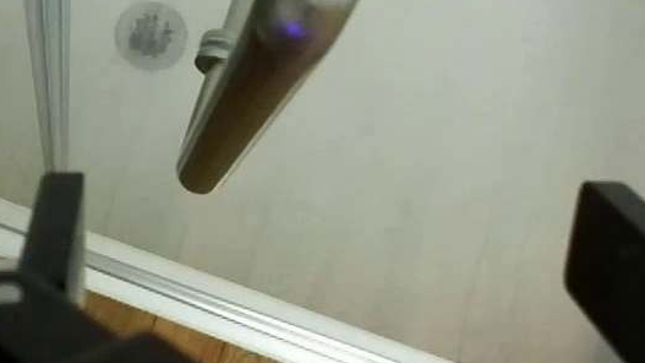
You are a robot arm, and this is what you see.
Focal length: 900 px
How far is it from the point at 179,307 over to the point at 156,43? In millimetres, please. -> 381
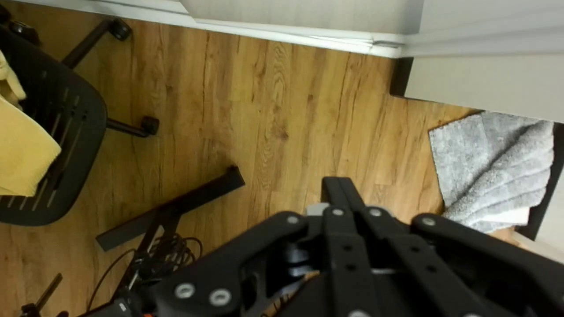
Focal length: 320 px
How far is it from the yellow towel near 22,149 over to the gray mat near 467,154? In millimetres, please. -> 1491
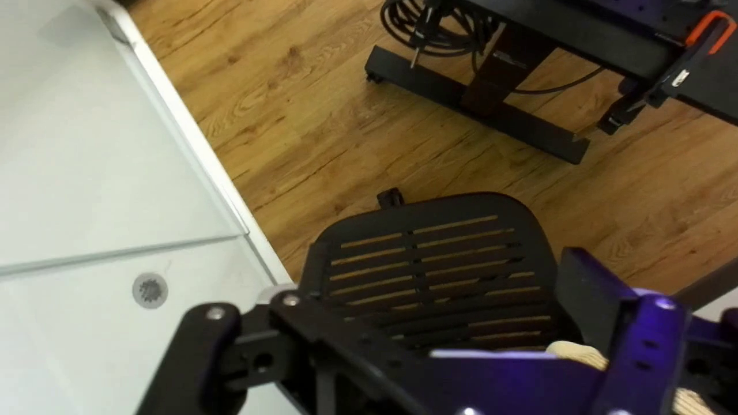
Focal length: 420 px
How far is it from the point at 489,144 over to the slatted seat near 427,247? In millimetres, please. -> 533
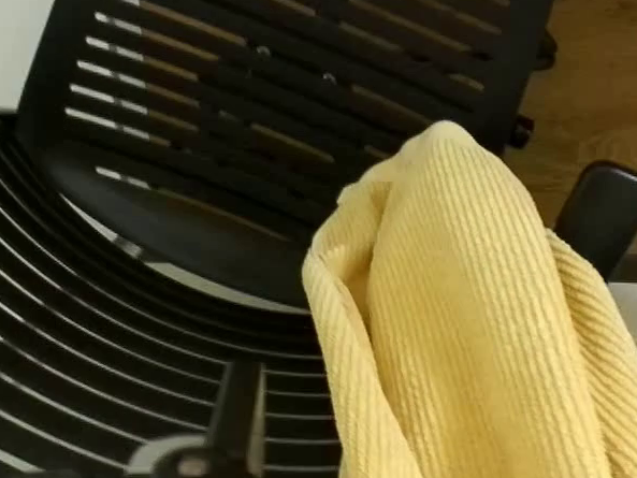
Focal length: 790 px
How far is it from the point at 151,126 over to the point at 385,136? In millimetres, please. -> 235
